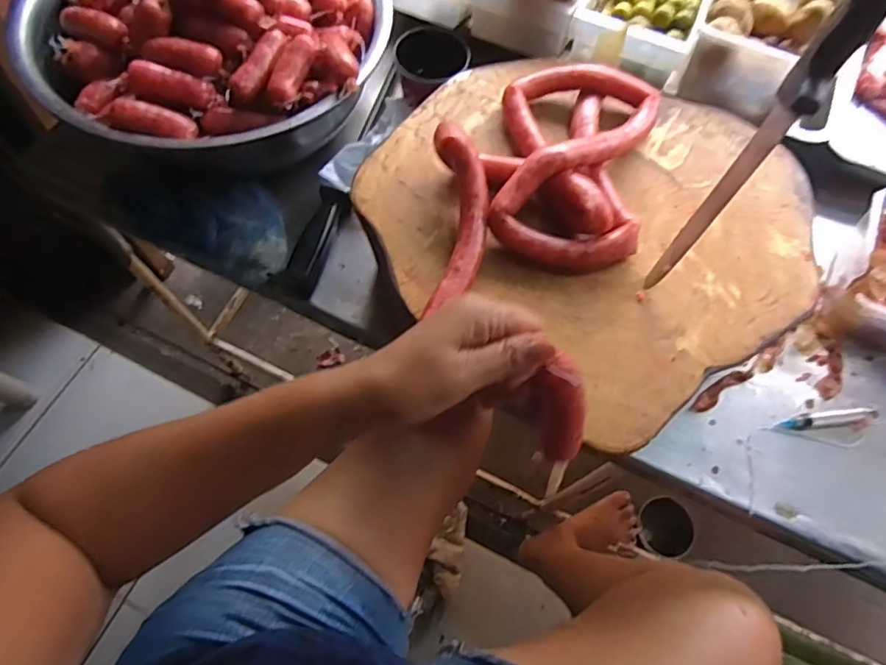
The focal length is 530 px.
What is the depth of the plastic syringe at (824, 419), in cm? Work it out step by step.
Endpoints: (772, 426), (878, 415)
Real span: about 10.5 cm
Span in the image = sqrt((878 - 772)^2 + (426 - 415)^2) = 107 px
Distance from the camera = focal length * real span / span in the image = 530 * 10.5 / 107 = 52.0 cm
